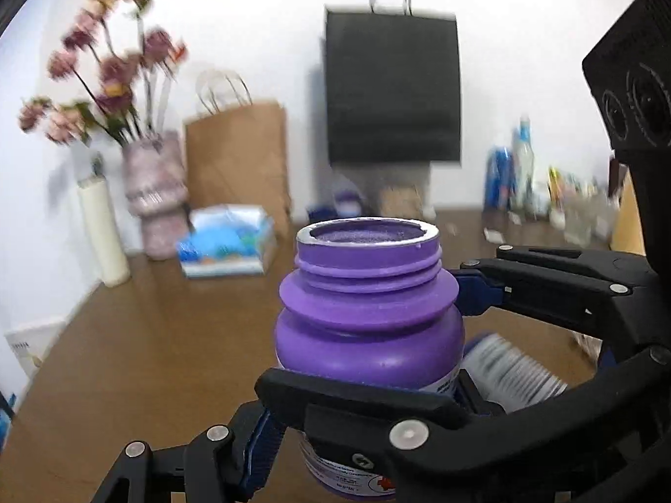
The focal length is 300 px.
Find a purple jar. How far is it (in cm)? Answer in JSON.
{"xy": [370, 312], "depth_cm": 7.6}
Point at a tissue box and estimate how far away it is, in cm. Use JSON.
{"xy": [234, 239], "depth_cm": 39.4}
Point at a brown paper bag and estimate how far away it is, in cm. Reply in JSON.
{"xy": [237, 148], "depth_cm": 47.2}
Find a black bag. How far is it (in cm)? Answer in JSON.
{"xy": [392, 68], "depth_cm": 42.4}
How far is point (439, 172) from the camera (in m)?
0.689
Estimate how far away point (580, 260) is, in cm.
10.3
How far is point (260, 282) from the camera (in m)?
0.393
